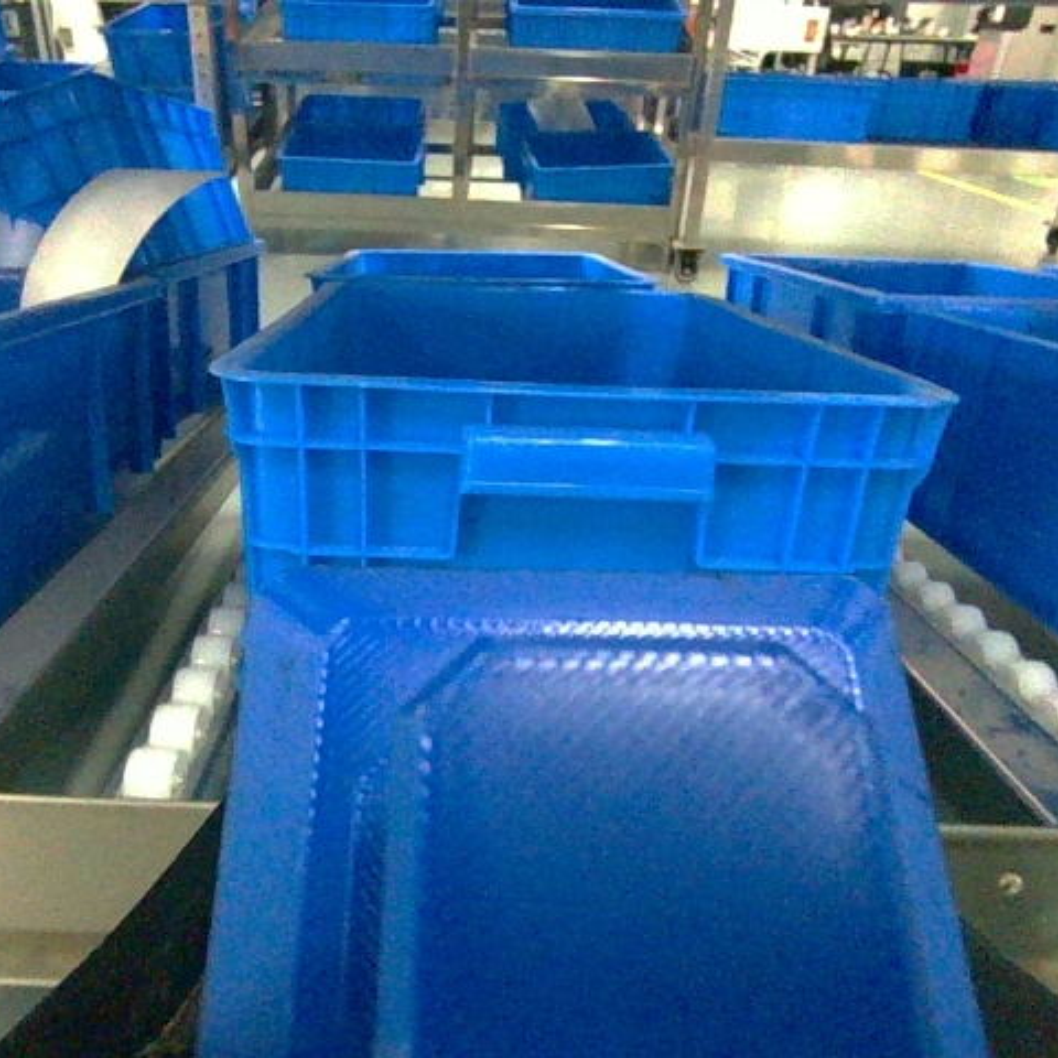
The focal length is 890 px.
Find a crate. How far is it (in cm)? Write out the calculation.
Location: (448, 424)
Edge pixels: (232, 434), (940, 434)
Size in pixels = 940 - 232 = 708 px
Actual size ~ 30.2 cm
Distance from the camera = focal length * actual size / size in pixels = 890 * 30.2 / 708 = 38.0 cm
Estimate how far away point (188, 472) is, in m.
0.720
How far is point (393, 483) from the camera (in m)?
0.385
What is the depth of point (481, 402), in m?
0.369
